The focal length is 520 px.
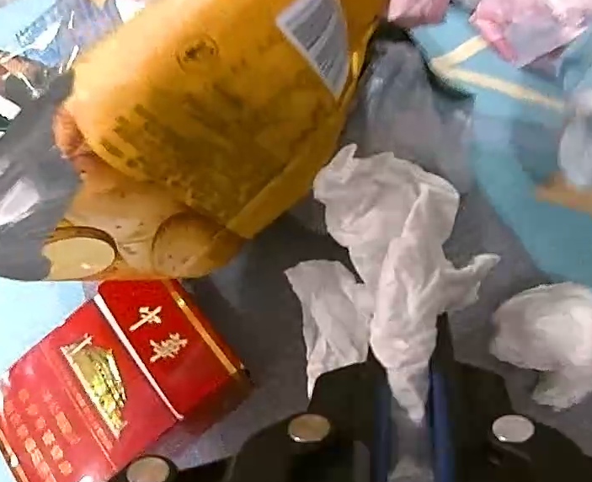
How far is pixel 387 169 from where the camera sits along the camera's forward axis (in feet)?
0.449

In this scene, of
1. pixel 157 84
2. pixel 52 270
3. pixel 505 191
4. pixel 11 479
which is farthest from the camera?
pixel 505 191

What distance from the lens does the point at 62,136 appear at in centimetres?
11.3

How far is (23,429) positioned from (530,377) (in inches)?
6.88

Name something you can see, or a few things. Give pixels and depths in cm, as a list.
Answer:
- smaller white paper wad [554, 333]: 14.4 cm
- red cigarette carton [116, 383]: 16.0 cm
- yellow snack bag [226, 97]: 11.4 cm
- crumpled white tissue [402, 249]: 12.2 cm

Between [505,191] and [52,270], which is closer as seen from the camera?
[52,270]

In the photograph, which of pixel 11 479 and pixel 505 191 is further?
pixel 505 191

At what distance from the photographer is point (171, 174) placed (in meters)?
0.126

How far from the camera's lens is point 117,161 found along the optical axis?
115 mm

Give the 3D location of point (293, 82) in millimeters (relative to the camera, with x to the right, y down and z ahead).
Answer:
(-1, -38, 121)

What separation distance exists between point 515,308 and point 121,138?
126 millimetres

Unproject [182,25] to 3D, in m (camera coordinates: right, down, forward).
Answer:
(-0.025, -0.043, 0.099)

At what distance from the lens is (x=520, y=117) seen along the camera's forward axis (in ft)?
0.741

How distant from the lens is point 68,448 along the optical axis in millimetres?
148

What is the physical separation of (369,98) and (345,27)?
31 mm

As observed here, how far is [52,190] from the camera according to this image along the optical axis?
11.9cm

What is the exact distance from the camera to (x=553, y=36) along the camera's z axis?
208 mm

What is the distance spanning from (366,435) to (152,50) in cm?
8.5
